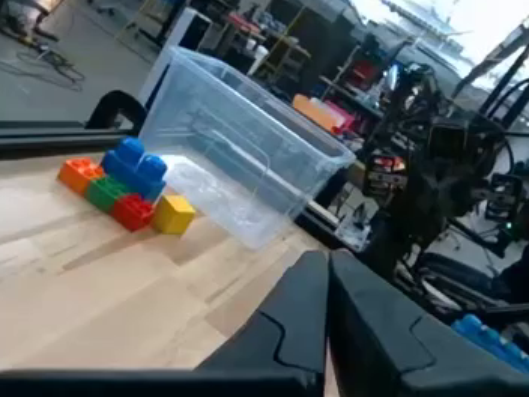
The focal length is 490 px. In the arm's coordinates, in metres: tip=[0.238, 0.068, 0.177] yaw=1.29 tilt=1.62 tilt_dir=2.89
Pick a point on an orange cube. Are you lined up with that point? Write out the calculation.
Orange cube: at (80, 172)
Where the gripper would land if lowered vertically: below the image
Offset right in the image ≈ -0.147 m
Offset up in the image ≈ 0.365 m
Image right, in the arm's axes = (cos(yaw), sin(yaw)) = (cos(1.29), sin(1.29)) = (0.277, 0.961)
Image up, in the arm's axes = (-sin(yaw), cos(yaw)) = (-0.961, 0.277)
Move = offset right × image right + offset up × image up = -0.147 × (0.277, 0.961) + 0.365 × (-0.961, 0.277) = (-0.391, -0.040) m
Target = tip + move = (0.238, 0.068) + (-0.391, -0.040) = (-0.153, 0.028) m
Length of the move = √((-0.391)² + (-0.040)²) = 0.393 m
Lined up (within 0.02 m)? 0.393 ≥ 0.02, so no
